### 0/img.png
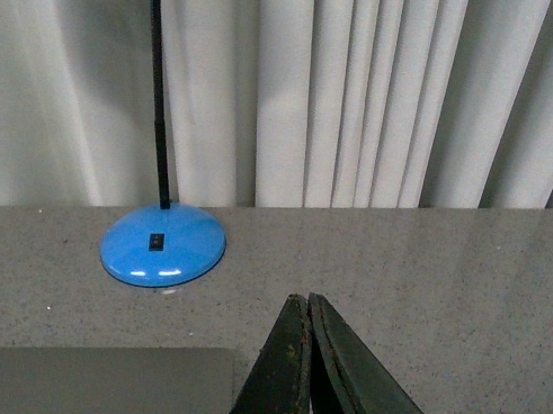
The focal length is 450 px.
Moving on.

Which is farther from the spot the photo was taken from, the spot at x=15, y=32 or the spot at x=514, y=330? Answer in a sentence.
The more distant is the spot at x=15, y=32.
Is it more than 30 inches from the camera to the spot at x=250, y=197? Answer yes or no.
No.
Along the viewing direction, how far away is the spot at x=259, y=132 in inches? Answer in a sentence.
I'd say 21.1 inches.
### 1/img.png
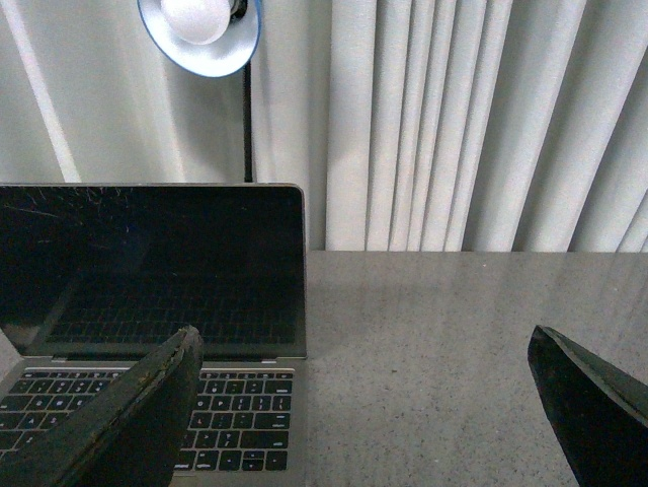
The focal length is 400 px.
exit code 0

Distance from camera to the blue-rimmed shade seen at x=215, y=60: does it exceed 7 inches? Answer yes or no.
Yes.
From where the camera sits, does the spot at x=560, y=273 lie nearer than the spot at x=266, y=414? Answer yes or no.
No.
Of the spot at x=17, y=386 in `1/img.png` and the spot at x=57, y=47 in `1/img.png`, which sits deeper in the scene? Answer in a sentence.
The spot at x=57, y=47 in `1/img.png` sits farther back.
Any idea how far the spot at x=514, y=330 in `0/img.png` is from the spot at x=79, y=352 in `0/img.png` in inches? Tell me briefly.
approx 15.3 inches
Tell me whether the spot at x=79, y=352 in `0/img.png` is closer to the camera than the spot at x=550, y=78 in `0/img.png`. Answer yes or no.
Yes.
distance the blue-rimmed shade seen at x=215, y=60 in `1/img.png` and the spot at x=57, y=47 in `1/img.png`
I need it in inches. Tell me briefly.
Just about 9.3 inches.
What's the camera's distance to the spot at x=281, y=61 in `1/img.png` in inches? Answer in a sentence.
The spot at x=281, y=61 in `1/img.png` sits about 18.9 inches away.
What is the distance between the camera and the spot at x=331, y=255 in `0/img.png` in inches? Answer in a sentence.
Its depth is about 19.8 inches.
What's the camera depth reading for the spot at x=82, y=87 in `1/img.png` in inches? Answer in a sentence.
The depth is 20.0 inches.
